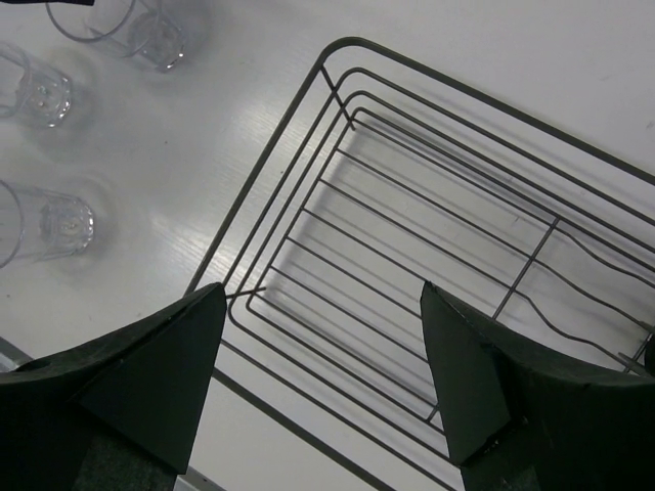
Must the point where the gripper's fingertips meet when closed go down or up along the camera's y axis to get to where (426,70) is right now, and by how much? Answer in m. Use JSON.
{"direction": "up", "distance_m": 0.129}

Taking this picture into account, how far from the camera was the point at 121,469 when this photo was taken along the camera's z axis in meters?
0.08

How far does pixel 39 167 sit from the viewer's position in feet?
1.42

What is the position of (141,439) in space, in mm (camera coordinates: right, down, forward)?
(-43, 44, 89)

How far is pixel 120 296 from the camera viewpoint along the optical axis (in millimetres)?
420

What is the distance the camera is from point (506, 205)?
353mm

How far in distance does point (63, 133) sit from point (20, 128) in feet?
0.18

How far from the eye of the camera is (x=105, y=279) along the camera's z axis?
0.42 m

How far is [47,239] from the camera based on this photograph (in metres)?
0.38

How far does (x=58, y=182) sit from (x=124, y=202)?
82 mm

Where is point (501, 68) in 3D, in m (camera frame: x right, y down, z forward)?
(0.147, -0.155, 0.351)

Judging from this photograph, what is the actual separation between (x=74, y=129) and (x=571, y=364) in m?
0.49

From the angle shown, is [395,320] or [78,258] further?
[78,258]

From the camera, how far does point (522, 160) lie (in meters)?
0.35

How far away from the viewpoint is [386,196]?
0.37 meters

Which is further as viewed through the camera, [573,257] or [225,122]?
[225,122]

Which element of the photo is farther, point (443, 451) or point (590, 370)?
point (443, 451)

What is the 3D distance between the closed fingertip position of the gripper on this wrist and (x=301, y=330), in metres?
0.25

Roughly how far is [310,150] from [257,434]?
0.932ft

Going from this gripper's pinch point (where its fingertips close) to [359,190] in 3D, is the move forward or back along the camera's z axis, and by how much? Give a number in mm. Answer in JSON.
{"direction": "forward", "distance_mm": 225}

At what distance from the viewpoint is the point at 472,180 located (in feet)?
1.17

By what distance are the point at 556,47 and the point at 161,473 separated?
0.41m

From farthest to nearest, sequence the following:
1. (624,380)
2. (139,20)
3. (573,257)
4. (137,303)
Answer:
1. (137,303)
2. (139,20)
3. (573,257)
4. (624,380)

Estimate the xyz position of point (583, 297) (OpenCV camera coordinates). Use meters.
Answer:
(0.214, 0.046, 0.343)

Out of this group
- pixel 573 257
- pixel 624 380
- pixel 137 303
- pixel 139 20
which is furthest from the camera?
pixel 137 303

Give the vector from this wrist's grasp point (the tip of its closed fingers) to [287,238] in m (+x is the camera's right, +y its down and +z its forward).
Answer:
(-0.040, -0.023, 0.225)

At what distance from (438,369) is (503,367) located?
50 mm
